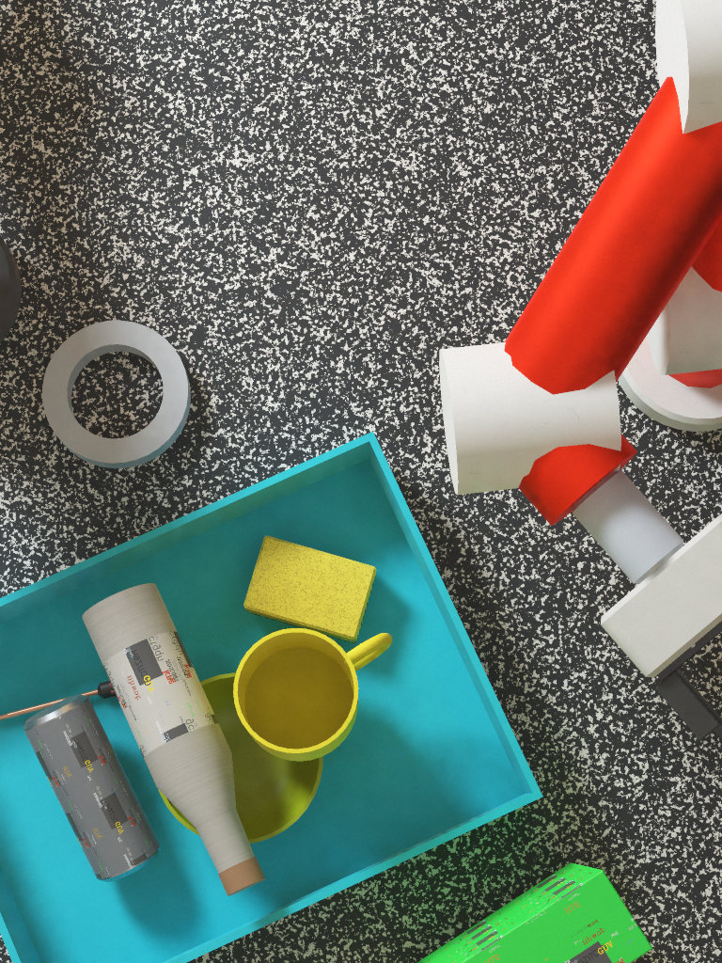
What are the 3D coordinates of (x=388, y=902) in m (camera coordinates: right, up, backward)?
(0.021, -0.322, -1.487)

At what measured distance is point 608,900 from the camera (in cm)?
128.5

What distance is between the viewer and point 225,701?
1.50m

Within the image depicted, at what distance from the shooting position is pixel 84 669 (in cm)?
151.4

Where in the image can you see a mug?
[301, 691]

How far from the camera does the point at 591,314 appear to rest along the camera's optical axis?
1.28 meters

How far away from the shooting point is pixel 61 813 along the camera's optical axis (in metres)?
1.50

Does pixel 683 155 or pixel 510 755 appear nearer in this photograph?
pixel 683 155

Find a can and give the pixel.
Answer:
[92,788]

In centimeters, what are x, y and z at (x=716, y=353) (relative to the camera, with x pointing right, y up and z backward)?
(25.0, 9.0, -136.9)

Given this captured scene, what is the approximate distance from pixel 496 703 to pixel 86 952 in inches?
14.45

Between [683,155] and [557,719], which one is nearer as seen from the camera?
[683,155]

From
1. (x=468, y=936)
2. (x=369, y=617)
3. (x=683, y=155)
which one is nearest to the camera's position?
(x=683, y=155)

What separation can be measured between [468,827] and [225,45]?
0.67m

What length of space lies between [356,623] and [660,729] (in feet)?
0.82

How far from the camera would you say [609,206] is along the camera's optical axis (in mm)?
1269

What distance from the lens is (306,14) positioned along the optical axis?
1.61 metres

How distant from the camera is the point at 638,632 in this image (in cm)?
132.5

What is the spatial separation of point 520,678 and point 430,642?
76 mm
